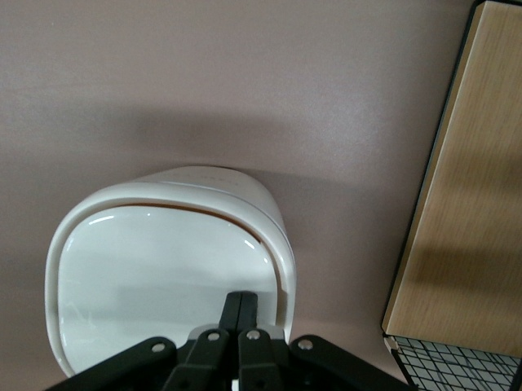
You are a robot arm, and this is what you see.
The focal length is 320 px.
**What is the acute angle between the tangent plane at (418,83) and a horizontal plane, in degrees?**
about 0°

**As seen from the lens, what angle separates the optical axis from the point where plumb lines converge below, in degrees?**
about 12°

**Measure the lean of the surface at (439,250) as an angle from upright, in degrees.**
about 89°

